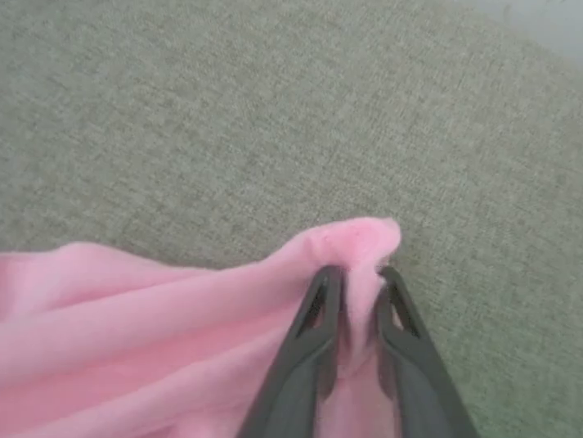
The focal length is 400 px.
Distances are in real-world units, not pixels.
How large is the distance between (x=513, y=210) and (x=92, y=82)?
0.139 meters

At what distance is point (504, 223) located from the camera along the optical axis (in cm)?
12.0

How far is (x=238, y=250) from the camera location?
0.388 feet

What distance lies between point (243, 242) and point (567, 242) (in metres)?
0.101

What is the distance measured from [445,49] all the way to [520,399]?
11.9cm

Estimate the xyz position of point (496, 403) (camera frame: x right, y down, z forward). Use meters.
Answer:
(0.056, 0.051, 0.102)

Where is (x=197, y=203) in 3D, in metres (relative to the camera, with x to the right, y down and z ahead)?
(-0.027, -0.004, 0.123)

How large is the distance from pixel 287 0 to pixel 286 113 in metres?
0.047

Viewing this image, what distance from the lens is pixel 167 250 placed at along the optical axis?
11.8 cm

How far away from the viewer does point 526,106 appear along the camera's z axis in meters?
0.133

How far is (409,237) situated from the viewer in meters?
0.119

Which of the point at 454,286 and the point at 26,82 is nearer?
the point at 454,286

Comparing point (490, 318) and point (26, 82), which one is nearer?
point (490, 318)

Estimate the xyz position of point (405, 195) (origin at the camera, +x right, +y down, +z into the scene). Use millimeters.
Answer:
(36, -8, 124)

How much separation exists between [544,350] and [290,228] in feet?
0.270

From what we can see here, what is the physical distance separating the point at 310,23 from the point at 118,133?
7.4 centimetres

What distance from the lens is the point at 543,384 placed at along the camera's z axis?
0.102 meters

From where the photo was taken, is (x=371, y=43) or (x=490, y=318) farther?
(x=371, y=43)

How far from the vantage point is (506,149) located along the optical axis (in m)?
0.127

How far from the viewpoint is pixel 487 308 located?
0.111 metres

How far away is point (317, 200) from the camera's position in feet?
0.405
